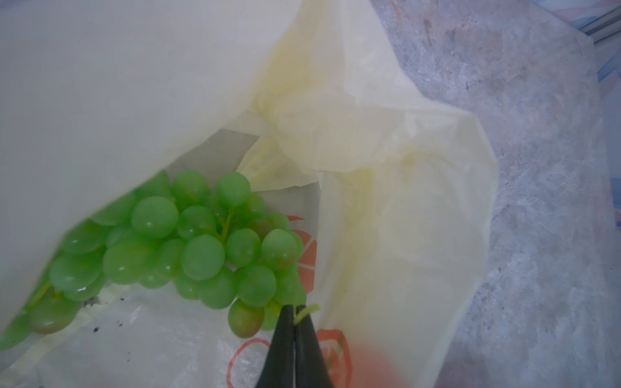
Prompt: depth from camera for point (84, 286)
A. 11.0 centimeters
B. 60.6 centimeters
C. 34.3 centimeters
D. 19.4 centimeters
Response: A

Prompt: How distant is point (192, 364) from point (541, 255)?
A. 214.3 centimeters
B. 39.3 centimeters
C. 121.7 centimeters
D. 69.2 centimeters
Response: B

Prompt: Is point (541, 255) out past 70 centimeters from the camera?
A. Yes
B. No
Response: B

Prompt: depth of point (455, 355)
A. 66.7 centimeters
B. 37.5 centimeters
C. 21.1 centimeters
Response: C

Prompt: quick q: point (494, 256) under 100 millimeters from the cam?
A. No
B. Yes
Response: A

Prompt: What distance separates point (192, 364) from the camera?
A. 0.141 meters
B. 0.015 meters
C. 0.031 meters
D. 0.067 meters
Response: A

